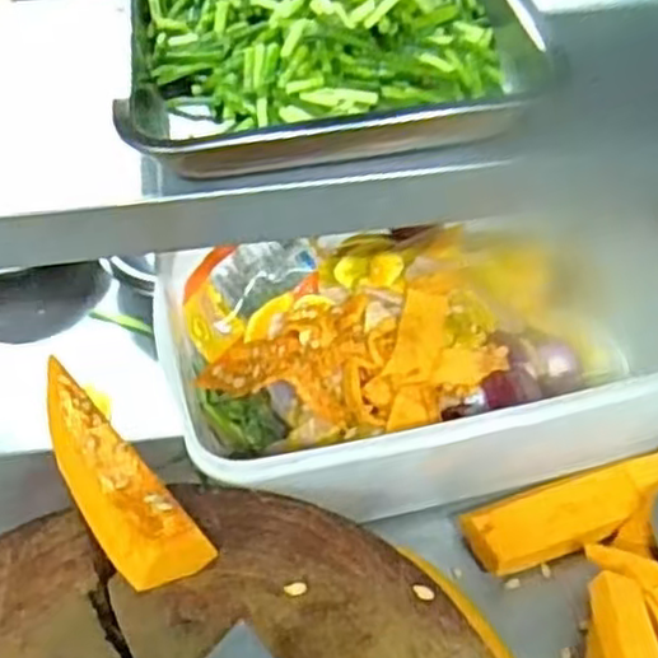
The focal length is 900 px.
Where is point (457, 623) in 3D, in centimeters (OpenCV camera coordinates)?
(7.2, 16.6, 50.5)

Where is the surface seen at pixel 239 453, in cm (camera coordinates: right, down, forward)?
(-7.2, 10.1, 71.9)

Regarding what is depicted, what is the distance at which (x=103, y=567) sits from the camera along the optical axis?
54.0 cm

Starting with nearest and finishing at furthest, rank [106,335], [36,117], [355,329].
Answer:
[355,329] < [106,335] < [36,117]

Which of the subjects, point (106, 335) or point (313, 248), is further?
point (106, 335)

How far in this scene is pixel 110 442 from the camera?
579mm

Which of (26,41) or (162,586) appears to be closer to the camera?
(162,586)

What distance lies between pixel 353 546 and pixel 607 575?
0.531ft

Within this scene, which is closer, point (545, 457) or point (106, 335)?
point (545, 457)

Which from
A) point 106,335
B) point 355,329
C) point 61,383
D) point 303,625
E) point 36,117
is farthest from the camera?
point 36,117

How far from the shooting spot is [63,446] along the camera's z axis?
583 mm

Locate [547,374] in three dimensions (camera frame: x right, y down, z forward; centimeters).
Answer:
(17.0, 3.6, 70.5)

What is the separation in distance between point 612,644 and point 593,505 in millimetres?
122

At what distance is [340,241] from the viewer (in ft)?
2.472

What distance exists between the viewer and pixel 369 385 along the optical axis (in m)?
0.654

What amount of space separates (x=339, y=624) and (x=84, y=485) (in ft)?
0.597

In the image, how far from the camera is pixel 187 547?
50.9cm

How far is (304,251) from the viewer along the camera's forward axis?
2.433 feet

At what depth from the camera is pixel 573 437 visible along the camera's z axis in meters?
0.673

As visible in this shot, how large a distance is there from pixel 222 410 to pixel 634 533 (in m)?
0.325

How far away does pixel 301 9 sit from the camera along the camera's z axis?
58.0cm

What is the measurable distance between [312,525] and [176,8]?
376 mm

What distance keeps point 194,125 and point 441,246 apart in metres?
0.261
